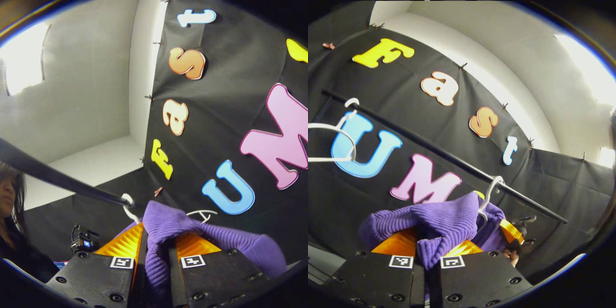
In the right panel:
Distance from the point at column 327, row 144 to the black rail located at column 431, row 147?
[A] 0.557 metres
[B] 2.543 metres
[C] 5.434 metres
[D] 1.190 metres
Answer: A
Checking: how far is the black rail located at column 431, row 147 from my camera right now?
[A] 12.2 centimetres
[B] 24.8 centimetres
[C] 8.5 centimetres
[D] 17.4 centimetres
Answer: B
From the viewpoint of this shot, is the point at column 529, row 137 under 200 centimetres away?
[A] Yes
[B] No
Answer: A
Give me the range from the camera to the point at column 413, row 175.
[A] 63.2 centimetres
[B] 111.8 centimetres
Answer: A
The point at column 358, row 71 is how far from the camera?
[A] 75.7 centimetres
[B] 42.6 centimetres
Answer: B
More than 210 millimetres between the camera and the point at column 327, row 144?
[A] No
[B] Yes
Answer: B
